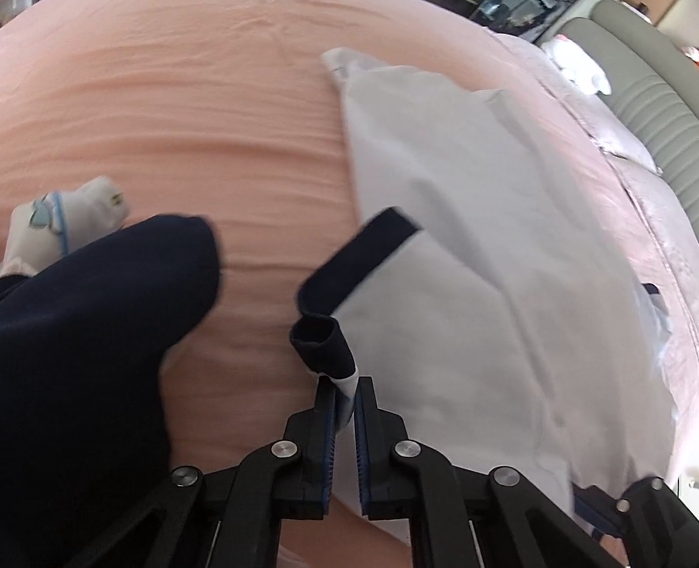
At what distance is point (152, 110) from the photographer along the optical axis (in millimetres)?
182

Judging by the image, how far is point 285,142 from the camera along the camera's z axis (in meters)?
0.200

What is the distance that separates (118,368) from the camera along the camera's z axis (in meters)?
0.070

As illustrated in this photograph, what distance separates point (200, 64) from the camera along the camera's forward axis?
0.735ft

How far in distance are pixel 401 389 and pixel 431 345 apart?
2.4 cm

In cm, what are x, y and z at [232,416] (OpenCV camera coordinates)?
(-4.8, 5.4, 11.8)

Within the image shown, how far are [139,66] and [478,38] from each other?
894mm

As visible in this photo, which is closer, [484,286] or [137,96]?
[484,286]

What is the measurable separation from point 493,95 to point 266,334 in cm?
38.7

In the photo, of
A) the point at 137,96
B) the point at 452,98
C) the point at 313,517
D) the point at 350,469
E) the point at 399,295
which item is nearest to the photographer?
the point at 313,517

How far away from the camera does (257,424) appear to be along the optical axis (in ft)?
0.395

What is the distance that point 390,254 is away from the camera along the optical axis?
146mm

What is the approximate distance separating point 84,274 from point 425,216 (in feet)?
0.551

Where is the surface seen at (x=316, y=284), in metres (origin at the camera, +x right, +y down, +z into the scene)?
(-0.014, 0.000, 0.138)

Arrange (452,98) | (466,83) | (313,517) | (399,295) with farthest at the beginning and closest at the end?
(466,83) > (452,98) > (399,295) > (313,517)

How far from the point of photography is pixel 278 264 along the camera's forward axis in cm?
15.8

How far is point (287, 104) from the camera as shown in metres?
0.225

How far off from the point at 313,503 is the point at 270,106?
24.8 centimetres

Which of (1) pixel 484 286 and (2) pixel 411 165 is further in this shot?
(2) pixel 411 165

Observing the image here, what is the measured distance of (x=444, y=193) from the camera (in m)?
0.201

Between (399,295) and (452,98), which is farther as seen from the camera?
(452,98)

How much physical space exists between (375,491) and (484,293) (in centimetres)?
12.5

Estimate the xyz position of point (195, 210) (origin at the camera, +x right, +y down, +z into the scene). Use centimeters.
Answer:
(-8.2, -4.0, 15.6)
